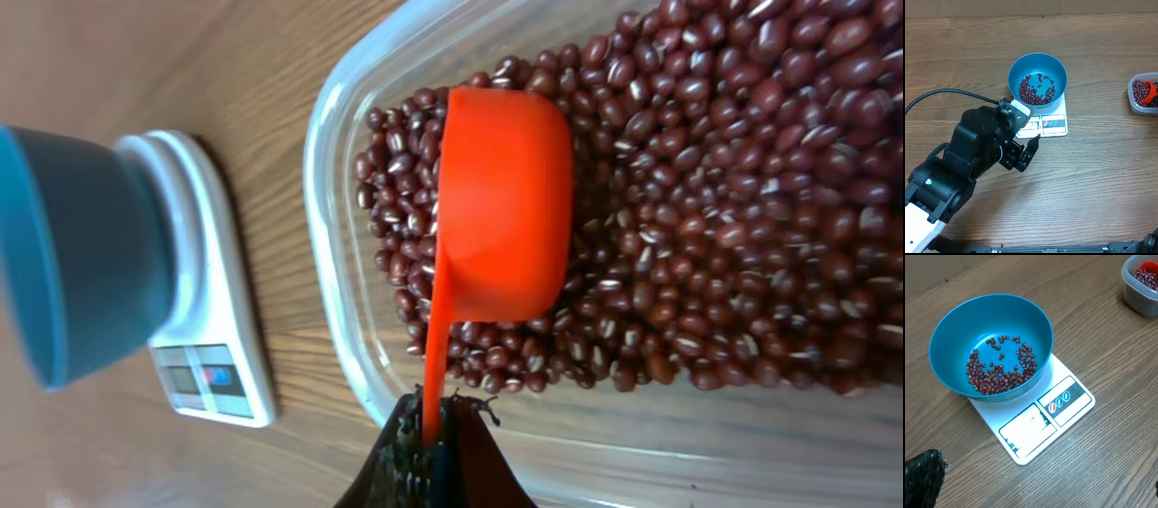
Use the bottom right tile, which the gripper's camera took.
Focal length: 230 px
how far sideways is the blue bowl at [950, 338] from the tool tip
A: left 15.4 centimeters
B: right 15.4 centimeters
A: left 15.4 centimeters
Relative to the gripper, how far over to the left or right is the white scale at [1038, 424]?
A: left 2.3 centimeters
B: right 2.3 centimeters
A: left 2.3 centimeters
Forward gap along the approach axis between gripper tips and the white scale at [1038, 424]?
A: 20.6 centimeters
B: 7.9 centimeters
C: 12.8 centimeters
D: 33.1 centimeters
A: 20.6 centimeters
